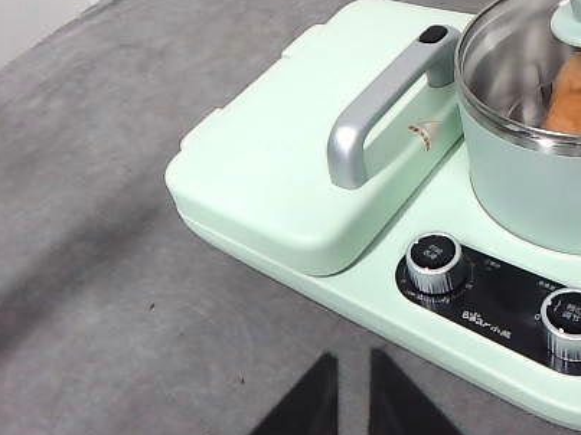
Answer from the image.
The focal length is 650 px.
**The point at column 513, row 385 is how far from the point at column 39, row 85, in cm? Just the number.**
68.2

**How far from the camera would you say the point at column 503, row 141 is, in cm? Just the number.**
33.7

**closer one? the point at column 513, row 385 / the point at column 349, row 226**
point at column 513, row 385

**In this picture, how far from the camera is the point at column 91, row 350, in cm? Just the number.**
50.3

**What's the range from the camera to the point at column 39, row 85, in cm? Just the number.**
81.3

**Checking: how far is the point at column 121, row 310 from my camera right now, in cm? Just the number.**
52.2

